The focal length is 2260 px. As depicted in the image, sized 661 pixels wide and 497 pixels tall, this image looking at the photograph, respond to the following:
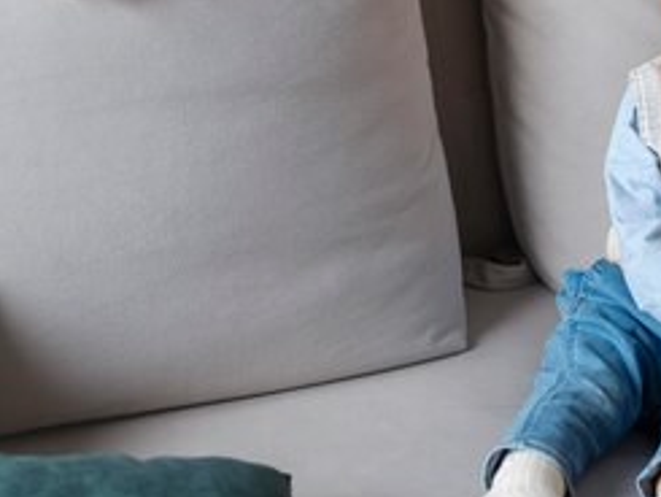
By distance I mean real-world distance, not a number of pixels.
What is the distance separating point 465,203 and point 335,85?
0.35m

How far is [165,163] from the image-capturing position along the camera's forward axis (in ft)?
7.03

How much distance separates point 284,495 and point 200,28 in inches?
18.3

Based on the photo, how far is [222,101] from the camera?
215 cm

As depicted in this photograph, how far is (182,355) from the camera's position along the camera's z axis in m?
2.20

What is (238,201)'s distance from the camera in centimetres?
218

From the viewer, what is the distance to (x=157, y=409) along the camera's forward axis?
2.24m

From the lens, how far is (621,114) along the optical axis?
2.12 metres

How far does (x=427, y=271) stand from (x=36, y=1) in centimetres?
48

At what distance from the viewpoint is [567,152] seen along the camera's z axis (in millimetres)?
2328

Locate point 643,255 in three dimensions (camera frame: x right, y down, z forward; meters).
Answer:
(0.29, 0.01, 2.06)

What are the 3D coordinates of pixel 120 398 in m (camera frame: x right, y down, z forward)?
(-0.20, 0.14, 2.21)

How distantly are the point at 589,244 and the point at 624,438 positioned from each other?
0.28 meters

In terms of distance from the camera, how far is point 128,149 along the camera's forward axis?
2.13m

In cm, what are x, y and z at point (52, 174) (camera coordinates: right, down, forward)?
(-26, -7, 212)

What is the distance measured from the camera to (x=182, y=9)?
6.97 feet

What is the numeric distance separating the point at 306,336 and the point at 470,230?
0.33m

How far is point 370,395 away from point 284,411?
88 mm
